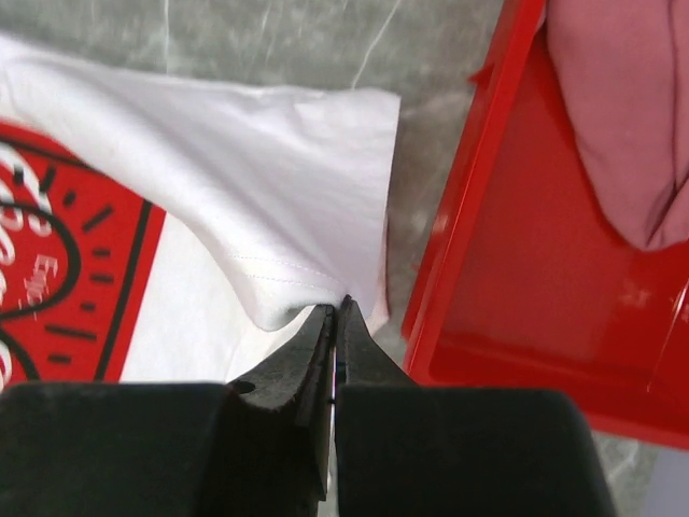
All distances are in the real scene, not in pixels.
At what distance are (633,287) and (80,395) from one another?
0.441 metres

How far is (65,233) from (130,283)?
5.4 centimetres

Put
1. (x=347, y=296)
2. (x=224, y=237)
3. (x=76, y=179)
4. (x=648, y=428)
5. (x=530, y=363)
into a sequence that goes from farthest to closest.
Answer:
(x=530, y=363) > (x=648, y=428) > (x=76, y=179) > (x=224, y=237) > (x=347, y=296)

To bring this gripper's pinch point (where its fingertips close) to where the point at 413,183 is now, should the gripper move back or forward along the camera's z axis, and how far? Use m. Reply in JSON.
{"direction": "forward", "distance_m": 0.179}

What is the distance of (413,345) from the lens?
0.265m

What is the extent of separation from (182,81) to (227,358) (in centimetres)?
19.9

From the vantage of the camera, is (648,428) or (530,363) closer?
(648,428)

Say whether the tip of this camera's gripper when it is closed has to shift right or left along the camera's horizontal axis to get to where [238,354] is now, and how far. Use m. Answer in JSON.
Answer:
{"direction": "left", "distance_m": 0.082}

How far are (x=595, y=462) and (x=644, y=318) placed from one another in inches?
17.13

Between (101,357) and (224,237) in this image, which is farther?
(101,357)

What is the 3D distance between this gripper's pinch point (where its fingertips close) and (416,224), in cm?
19.7

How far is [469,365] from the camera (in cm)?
32.0

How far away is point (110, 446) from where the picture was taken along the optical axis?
31mm

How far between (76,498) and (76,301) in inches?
12.47

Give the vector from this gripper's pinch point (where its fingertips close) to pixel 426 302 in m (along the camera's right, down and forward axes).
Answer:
(0.051, 0.010, 0.115)

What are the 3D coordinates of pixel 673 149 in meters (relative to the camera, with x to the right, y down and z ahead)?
(0.255, -0.085, 0.334)

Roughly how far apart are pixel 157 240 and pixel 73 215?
0.056 metres

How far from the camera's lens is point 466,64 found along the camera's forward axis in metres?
0.323

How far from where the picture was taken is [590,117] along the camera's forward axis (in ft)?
1.064

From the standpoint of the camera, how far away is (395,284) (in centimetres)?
33.7

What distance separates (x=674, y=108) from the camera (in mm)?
321

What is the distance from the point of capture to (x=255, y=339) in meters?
0.321

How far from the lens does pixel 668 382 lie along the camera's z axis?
1.253 feet

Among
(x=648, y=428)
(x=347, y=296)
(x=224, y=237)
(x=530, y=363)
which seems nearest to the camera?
(x=347, y=296)

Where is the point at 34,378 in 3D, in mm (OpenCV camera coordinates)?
(-224, 86, 294)

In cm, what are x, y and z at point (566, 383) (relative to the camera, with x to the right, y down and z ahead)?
(18.3, 10.9, 35.9)
